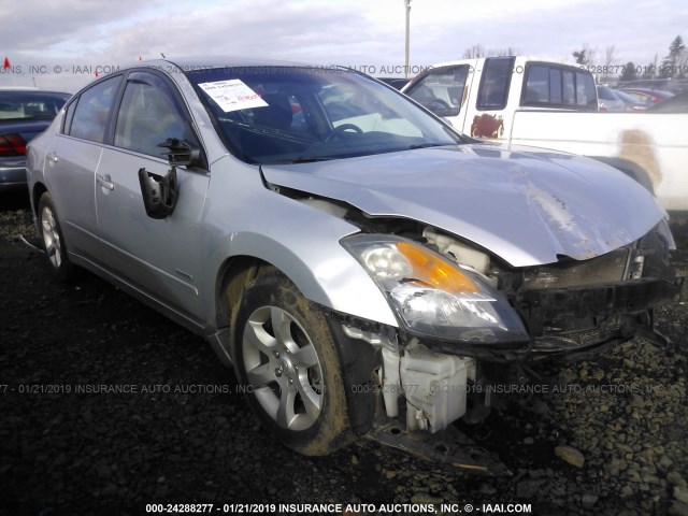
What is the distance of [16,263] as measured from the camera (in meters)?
5.06

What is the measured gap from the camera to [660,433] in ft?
7.80

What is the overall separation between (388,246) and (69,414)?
5.71ft

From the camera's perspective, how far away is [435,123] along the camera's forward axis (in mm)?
3516

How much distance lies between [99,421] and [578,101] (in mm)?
6232

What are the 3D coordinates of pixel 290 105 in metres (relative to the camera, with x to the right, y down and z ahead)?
(-0.28, -0.80, 2.95)

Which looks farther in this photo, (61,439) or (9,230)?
(9,230)

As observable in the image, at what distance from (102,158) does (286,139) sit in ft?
4.28

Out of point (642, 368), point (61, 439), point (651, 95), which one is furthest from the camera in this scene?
point (651, 95)

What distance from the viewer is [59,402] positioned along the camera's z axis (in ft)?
8.84

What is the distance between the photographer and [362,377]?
1.97 metres

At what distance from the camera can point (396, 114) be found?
10.9ft

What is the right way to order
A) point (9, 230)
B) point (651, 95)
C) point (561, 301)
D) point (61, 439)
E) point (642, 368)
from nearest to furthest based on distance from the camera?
1. point (561, 301)
2. point (61, 439)
3. point (642, 368)
4. point (9, 230)
5. point (651, 95)

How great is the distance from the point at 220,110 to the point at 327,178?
2.78 feet

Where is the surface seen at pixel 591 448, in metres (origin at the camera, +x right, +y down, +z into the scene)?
(1.01, 0.78, 2.28)

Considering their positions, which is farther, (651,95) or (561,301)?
(651,95)

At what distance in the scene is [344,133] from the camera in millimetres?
2920

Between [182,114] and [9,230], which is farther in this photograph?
[9,230]

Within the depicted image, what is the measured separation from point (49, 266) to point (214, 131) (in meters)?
3.02

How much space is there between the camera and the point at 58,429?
248 centimetres

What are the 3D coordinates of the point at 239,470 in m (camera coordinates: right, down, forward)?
(-0.41, 0.83, 2.19)

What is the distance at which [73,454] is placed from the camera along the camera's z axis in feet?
7.55

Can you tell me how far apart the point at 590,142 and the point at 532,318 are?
3.88 metres
